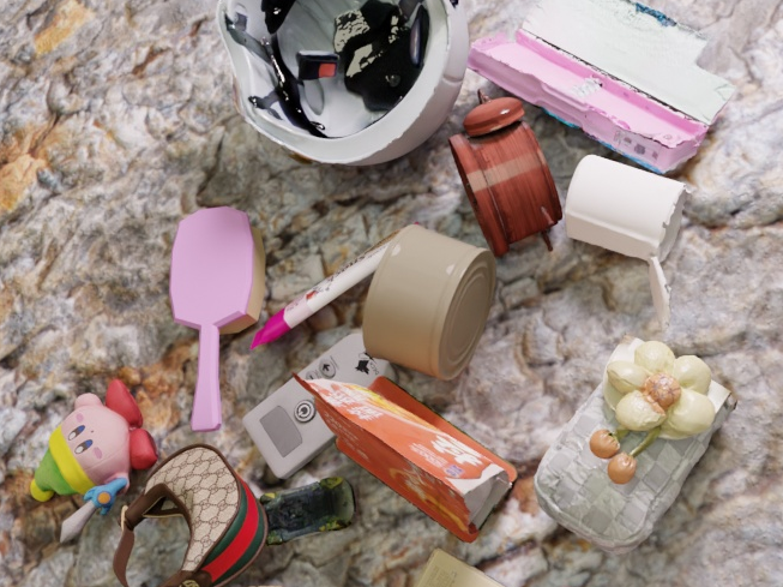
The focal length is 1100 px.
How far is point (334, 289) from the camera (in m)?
1.05
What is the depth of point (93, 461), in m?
1.03
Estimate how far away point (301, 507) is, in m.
1.00
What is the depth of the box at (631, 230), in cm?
97.5
